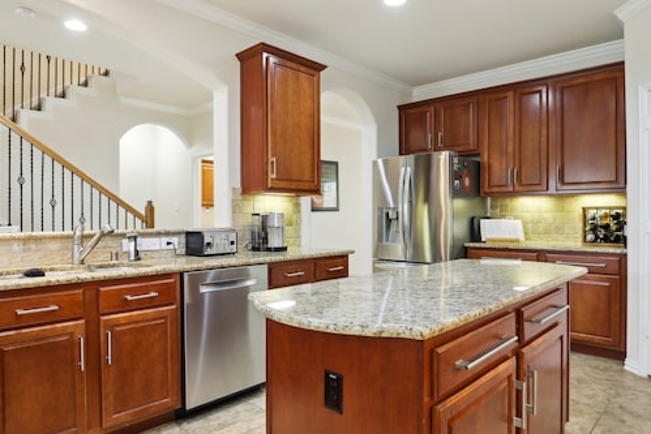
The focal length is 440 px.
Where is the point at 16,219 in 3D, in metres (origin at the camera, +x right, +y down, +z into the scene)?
(-3.24, 0.03, 4.59)

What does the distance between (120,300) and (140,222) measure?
3967 mm

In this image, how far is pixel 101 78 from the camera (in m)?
5.29

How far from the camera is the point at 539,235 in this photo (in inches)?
174

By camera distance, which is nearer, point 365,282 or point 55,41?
point 365,282

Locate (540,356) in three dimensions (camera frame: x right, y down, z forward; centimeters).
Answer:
(86, 56, 175)

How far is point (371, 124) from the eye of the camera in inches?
190

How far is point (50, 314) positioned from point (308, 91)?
2.42 metres

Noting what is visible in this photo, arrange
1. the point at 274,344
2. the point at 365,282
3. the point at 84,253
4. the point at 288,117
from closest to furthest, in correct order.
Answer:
1. the point at 274,344
2. the point at 365,282
3. the point at 84,253
4. the point at 288,117

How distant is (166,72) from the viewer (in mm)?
4671

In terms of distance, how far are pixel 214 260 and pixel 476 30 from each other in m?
2.82

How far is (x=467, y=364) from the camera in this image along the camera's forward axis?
4.06 ft

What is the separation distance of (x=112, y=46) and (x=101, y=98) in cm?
171

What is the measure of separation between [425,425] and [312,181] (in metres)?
2.69

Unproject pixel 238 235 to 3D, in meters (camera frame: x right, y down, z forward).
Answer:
(-0.69, 0.14, 3.48)

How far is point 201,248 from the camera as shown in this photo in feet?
9.83

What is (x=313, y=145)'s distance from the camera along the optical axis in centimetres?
363

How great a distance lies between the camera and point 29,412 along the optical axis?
1973mm

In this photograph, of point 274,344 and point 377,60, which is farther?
point 377,60

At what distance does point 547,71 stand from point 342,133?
129 inches

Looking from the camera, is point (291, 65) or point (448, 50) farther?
point (448, 50)

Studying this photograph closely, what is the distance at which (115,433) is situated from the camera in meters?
2.33

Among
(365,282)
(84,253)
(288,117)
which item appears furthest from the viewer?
(288,117)
